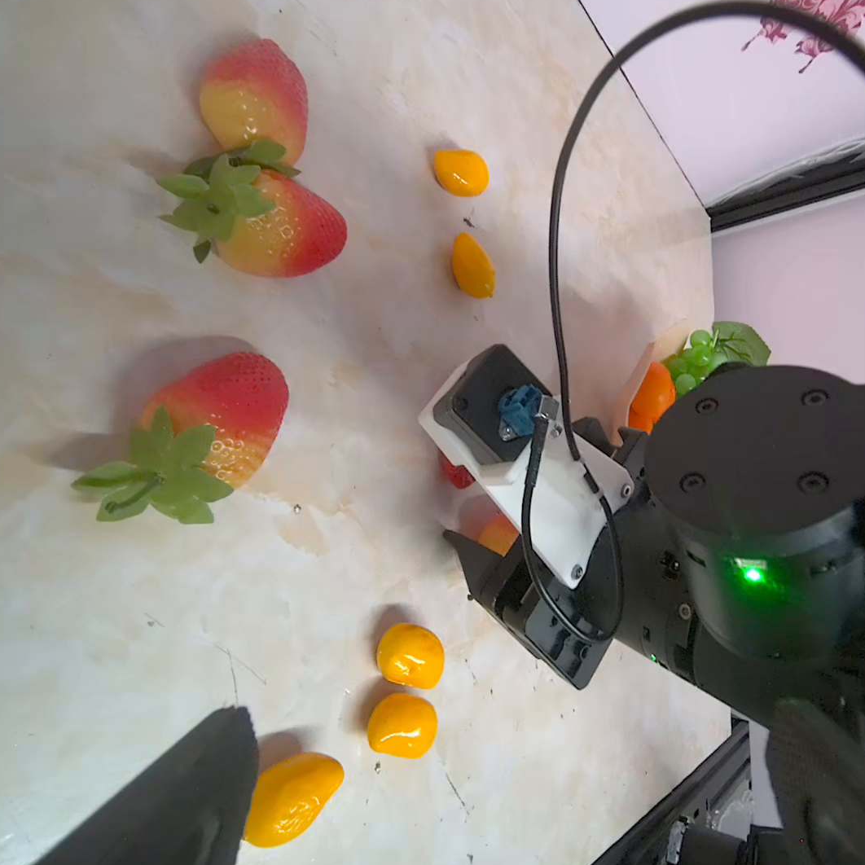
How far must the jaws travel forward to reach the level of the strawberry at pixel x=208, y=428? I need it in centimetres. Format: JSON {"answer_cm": 9.5}
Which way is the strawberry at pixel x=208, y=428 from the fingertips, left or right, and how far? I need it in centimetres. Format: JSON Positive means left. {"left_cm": 9.5}
